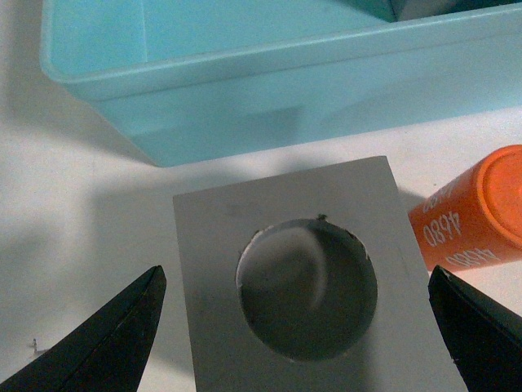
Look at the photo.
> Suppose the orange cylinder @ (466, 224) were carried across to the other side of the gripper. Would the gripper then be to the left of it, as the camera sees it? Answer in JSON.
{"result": "no"}
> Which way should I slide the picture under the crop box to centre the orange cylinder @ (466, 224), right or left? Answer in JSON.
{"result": "left"}
